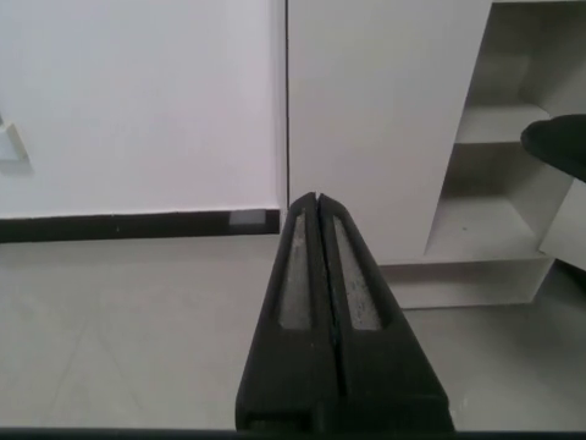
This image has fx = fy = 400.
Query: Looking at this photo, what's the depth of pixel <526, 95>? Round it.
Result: about 22 in
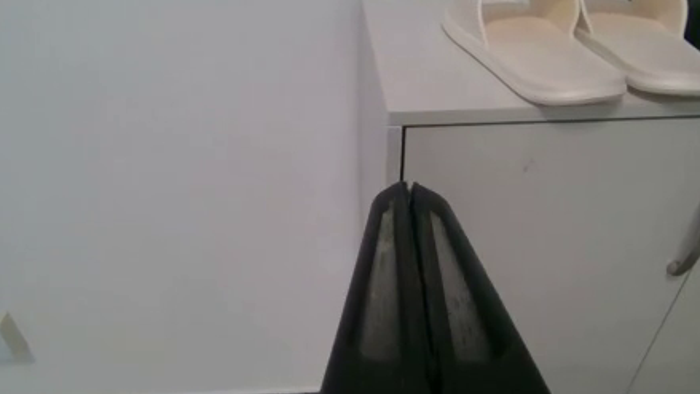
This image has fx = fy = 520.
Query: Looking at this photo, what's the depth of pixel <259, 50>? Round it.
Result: about 17 in
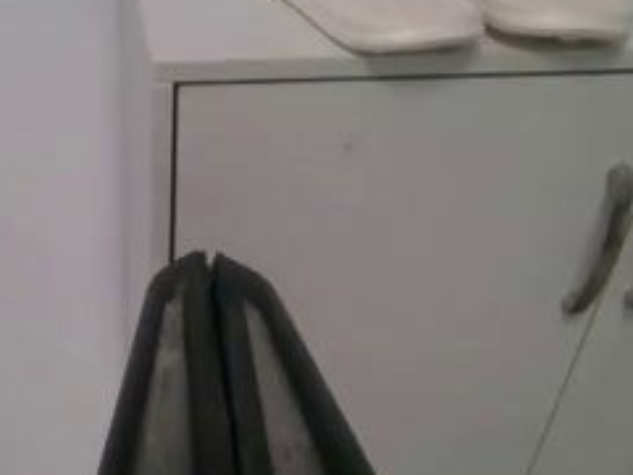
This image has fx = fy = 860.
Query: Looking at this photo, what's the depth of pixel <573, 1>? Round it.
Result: about 13 in
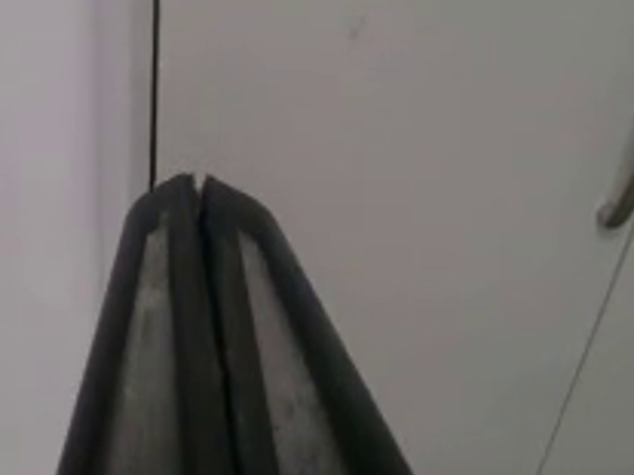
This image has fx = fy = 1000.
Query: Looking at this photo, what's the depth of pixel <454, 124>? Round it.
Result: about 14 in
